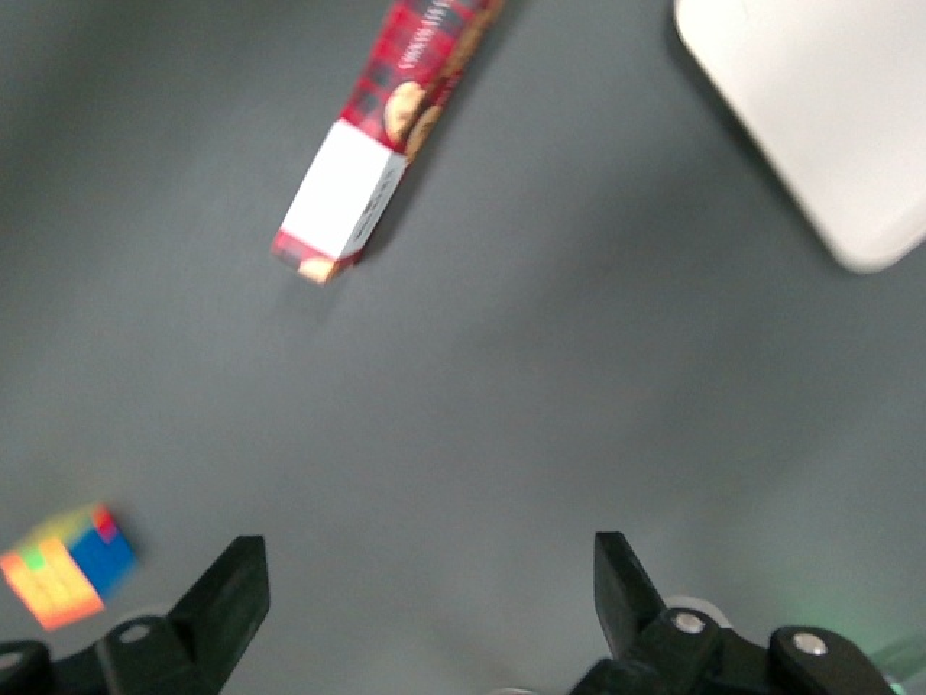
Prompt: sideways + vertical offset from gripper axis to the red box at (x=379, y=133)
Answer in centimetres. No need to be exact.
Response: It's 4 centimetres to the left and 16 centimetres up.

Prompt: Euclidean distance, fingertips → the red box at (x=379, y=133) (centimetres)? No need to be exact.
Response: The gap is 27 centimetres.

